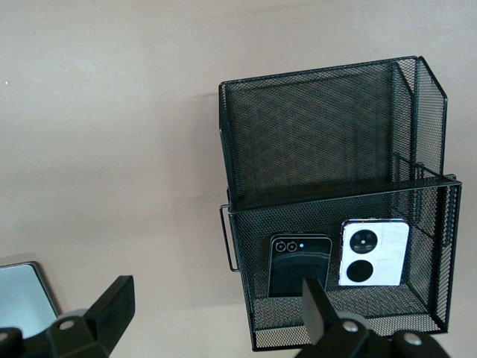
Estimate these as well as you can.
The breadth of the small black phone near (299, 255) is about 7 cm.
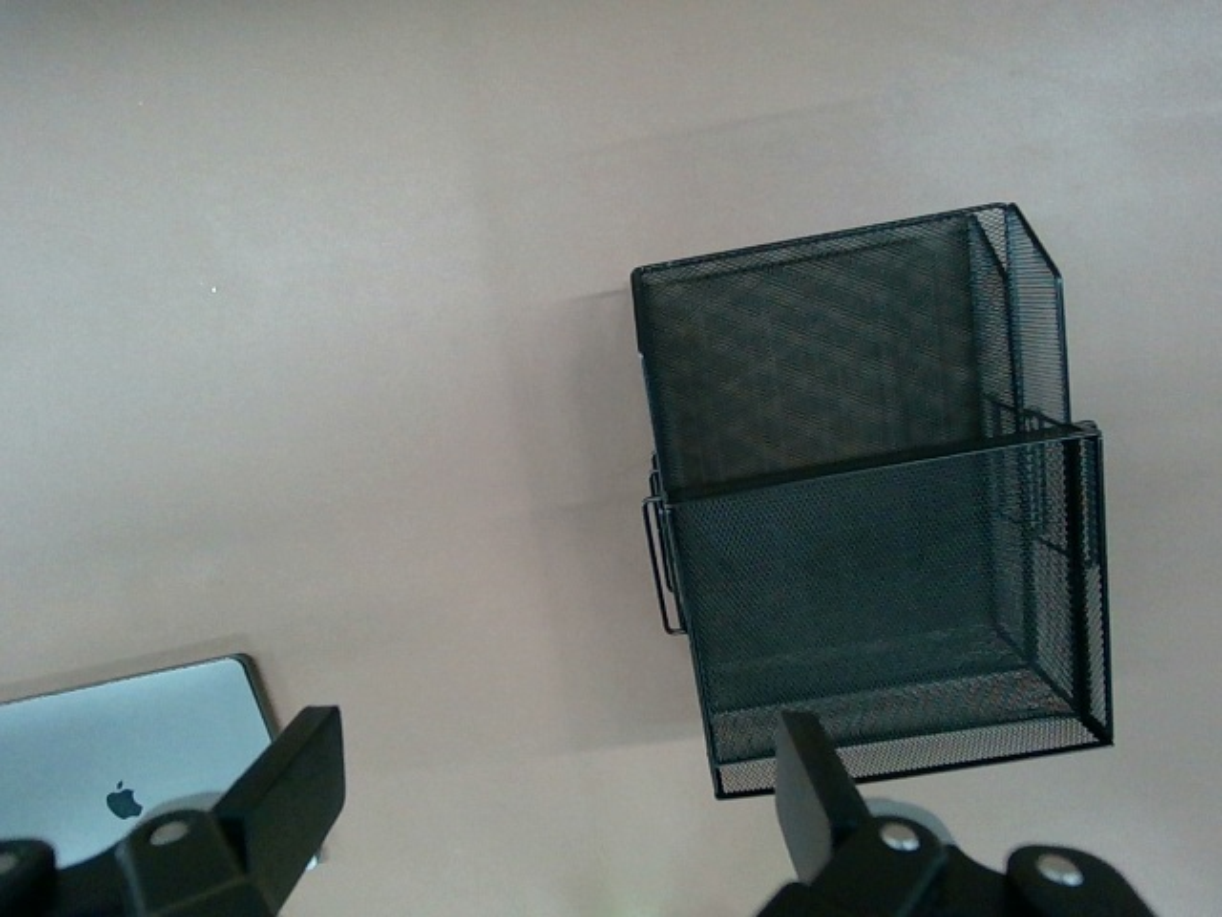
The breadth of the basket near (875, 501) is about 26 cm.
